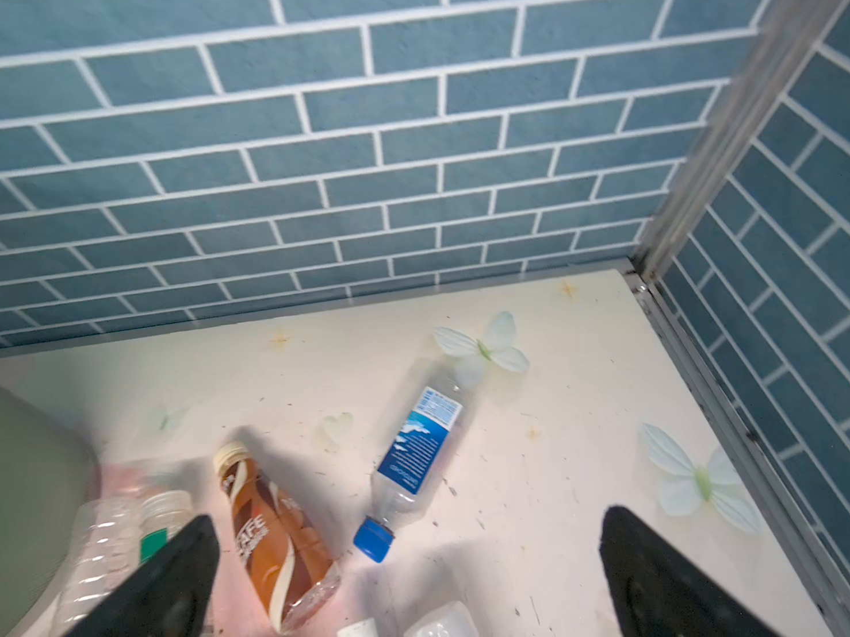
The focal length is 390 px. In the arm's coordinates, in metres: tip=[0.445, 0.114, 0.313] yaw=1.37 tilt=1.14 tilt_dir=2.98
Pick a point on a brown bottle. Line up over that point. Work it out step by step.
Brown bottle: pixel (282, 552)
Spot straight below the gripper: (429, 606)
Offset right in the picture ≈ -0.113 m
Offset up in the picture ≈ 0.031 m
Picture right, in the arm's axes = (cos(yaw), sin(yaw)) = (cos(1.37), sin(1.37)) = (0.199, 0.980)
Picture up, in the arm's axes = (-sin(yaw), cos(yaw)) = (-0.980, 0.199)
Move = offset right × picture right + offset up × picture up = -0.113 × (0.199, 0.980) + 0.031 × (-0.980, 0.199) = (-0.053, -0.105) m
New position = tip + move = (0.445, 0.114) + (-0.053, -0.105) = (0.392, 0.009) m
Distance to move = √((-0.053)² + (-0.105)²) = 0.118 m
Lined up already (within 0.02 m)? 0.118 ≥ 0.02, so no
